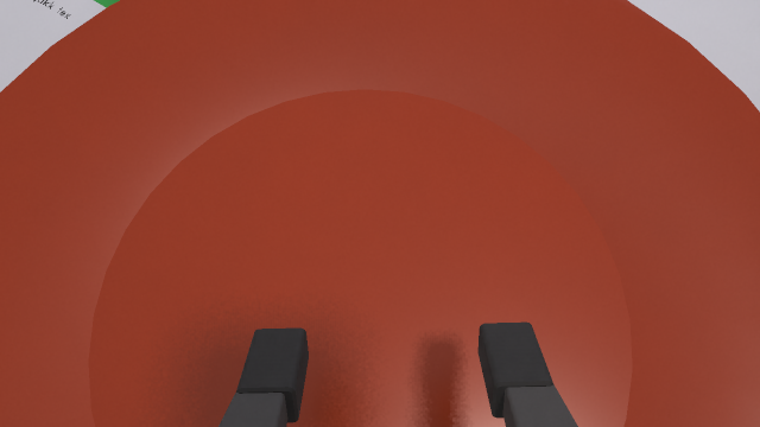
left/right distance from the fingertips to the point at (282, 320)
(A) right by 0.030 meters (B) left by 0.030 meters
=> B
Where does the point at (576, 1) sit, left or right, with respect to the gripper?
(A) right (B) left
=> A
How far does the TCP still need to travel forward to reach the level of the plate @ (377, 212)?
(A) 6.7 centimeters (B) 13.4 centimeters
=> A
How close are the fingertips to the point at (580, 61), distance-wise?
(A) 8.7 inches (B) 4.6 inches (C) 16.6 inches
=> B
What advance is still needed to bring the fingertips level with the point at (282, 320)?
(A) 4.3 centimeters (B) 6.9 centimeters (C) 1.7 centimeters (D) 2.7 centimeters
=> A
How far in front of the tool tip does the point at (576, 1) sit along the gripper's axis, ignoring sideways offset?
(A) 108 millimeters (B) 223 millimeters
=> A
